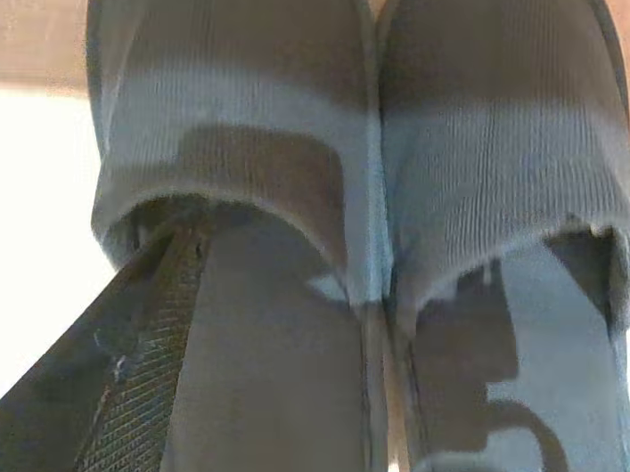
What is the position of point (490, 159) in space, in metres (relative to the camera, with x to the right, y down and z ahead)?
(0.052, -0.023, 0.165)

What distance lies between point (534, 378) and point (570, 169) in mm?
64

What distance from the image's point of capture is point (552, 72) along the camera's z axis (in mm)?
173

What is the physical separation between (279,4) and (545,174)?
9.5cm

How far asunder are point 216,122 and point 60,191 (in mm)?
76

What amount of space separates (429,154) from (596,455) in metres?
0.105

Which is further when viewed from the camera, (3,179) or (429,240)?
(3,179)

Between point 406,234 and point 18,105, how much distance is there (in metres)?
0.141

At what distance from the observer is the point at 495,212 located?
15.5 centimetres

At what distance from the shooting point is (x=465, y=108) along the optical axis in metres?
0.173

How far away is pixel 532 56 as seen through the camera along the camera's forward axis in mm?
175

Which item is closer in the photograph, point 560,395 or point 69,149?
point 560,395

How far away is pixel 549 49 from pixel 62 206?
0.170 meters

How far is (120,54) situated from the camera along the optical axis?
0.618ft

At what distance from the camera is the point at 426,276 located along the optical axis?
0.525 ft

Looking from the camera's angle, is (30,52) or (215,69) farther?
(30,52)

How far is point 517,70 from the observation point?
6.86 inches

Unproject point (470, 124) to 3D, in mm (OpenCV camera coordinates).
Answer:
(48, -34, 171)

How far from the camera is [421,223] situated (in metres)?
0.168

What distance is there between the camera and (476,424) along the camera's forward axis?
168mm

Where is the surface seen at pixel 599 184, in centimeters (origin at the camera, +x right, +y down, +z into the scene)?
(8.0, -1.5, 15.4)
